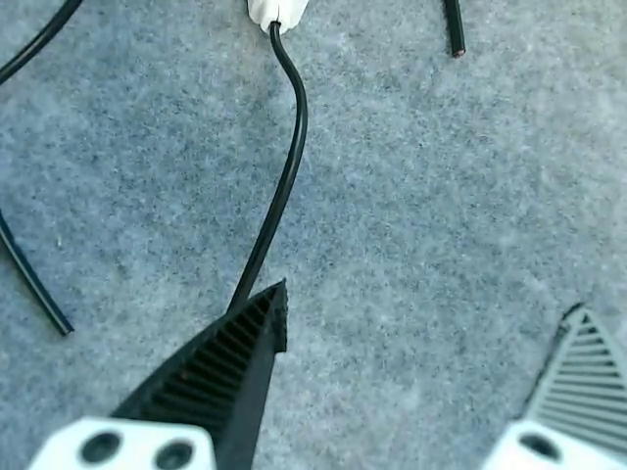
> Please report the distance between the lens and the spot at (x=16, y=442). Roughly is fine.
Approximately 8 inches.
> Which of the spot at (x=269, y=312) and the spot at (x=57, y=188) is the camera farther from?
The spot at (x=57, y=188).
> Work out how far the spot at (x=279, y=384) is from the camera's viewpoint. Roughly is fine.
Approximately 9 inches.
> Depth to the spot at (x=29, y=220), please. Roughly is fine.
Approximately 9 inches.
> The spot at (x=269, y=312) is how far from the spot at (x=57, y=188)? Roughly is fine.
Approximately 6 inches.
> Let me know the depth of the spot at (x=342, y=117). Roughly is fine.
Approximately 9 inches.
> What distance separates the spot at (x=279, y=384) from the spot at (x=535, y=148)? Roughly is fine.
Approximately 7 inches.
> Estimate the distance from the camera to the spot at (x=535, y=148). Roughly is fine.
Approximately 9 inches.
